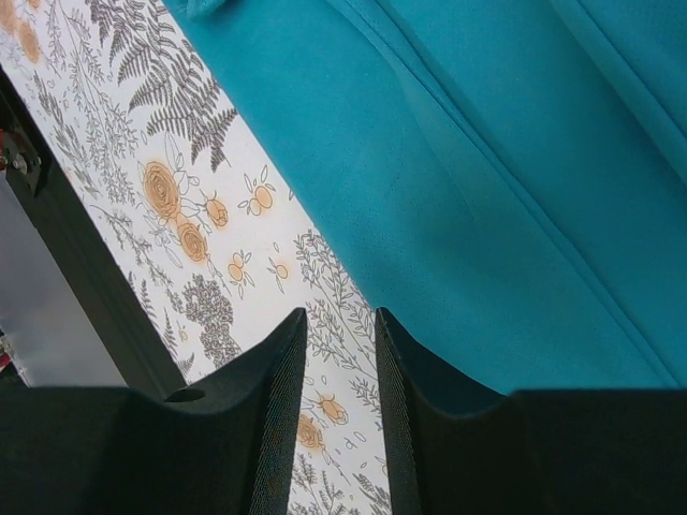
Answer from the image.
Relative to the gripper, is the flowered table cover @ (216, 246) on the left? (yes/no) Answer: Yes.
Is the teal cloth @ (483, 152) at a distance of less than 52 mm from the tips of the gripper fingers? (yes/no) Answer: No.
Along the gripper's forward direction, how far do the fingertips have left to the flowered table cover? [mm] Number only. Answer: 99
